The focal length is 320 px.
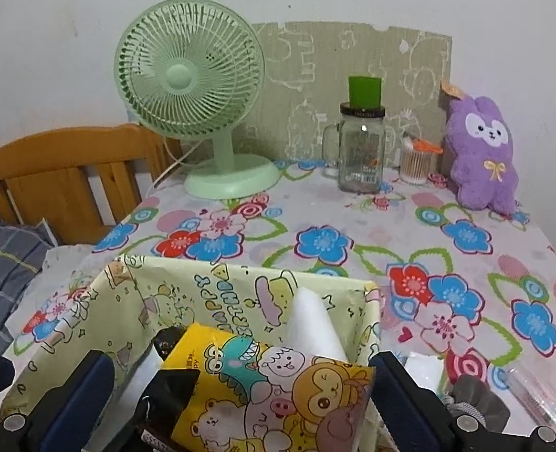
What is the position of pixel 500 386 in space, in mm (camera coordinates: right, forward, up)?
(208, 214, -133)

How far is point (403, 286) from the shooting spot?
33.5 centimetres

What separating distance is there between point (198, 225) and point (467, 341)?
37.8cm

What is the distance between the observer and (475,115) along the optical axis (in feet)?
1.573

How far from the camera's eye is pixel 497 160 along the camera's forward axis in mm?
452

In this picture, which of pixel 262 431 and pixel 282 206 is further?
pixel 282 206

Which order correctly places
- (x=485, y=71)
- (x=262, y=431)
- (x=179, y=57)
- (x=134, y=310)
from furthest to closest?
1. (x=485, y=71)
2. (x=179, y=57)
3. (x=134, y=310)
4. (x=262, y=431)

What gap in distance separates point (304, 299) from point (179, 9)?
39.2 centimetres

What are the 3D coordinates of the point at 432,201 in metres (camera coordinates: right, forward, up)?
(0.261, 0.501, 0.046)

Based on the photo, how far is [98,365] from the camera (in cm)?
8.7

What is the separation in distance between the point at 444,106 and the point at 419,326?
1.525 ft

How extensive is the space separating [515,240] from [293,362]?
481 millimetres

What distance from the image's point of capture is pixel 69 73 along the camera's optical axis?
0.618 meters

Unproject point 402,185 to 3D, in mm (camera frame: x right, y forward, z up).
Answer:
(226, 553, 76)

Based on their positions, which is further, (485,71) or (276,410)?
(485,71)

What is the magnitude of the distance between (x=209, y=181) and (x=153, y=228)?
0.447 ft

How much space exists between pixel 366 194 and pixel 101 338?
1.460 ft

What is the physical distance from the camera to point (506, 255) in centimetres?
37.4

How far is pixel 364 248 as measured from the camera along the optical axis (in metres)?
0.396

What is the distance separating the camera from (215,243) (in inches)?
16.56

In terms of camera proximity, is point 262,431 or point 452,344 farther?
point 452,344

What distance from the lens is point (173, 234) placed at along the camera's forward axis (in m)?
0.446

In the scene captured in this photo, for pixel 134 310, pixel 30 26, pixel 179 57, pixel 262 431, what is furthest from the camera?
pixel 30 26
